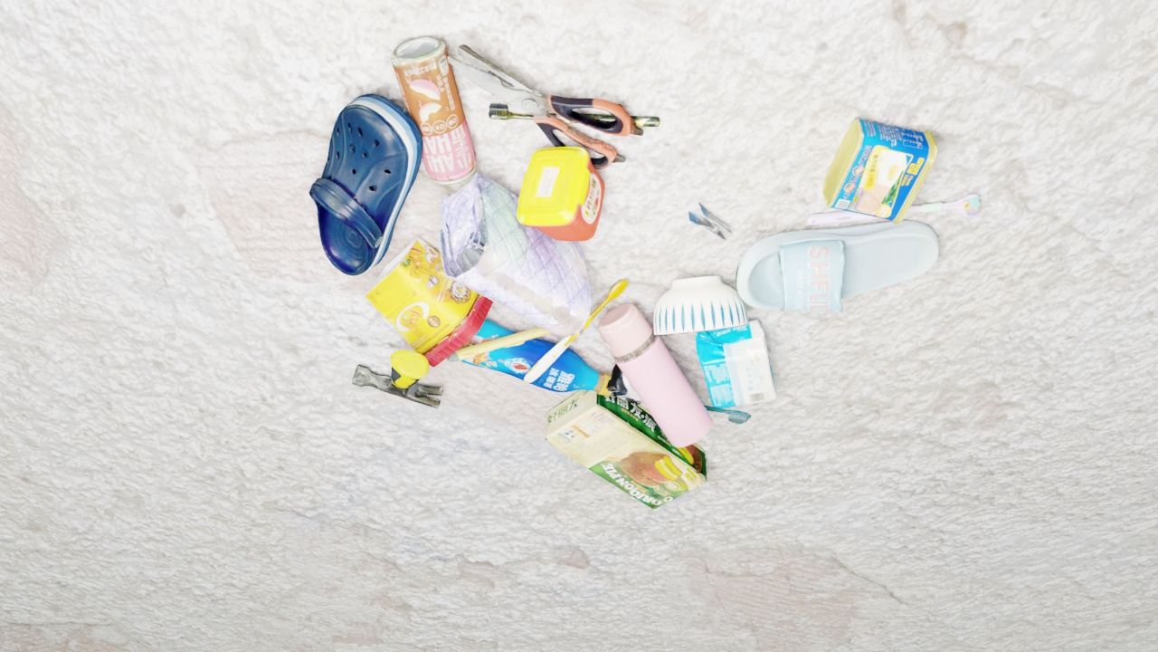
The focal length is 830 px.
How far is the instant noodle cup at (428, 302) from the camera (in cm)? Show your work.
Edge pixels: (389, 264), (469, 341)
Physical span across the line of sight ≈ 13.7 cm
Span in the image = sqrt((469 - 389)^2 + (341 - 264)^2) = 111 px
Distance from the camera = focal length * physical span / span in the image = 830 * 13.7 / 111 = 102.4 cm
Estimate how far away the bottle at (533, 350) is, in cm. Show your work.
Edge pixels: (471, 339), (606, 385)
Physical span across the line of sight ≈ 19.3 cm
Span in the image = sqrt((606 - 471)^2 + (385 - 339)^2) = 143 px
Distance from the camera = focal length * physical span / span in the image = 830 * 19.3 / 143 = 112.0 cm
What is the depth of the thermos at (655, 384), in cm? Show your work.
Edge pixels: (611, 309), (697, 442)
Physical span across the line of sight ≈ 20.8 cm
Span in the image = sqrt((697 - 611)^2 + (442 - 309)^2) = 158 px
Distance from the camera = focal length * physical span / span in the image = 830 * 20.8 / 158 = 109.3 cm
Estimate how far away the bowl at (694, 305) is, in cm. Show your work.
Edge pixels: (653, 314), (743, 303)
Physical span across the line of sight ≈ 11.2 cm
Span in the image = sqrt((743 - 653)^2 + (314 - 303)^2) = 91 px
Distance from the camera = focal length * physical span / span in the image = 830 * 11.2 / 91 = 102.2 cm
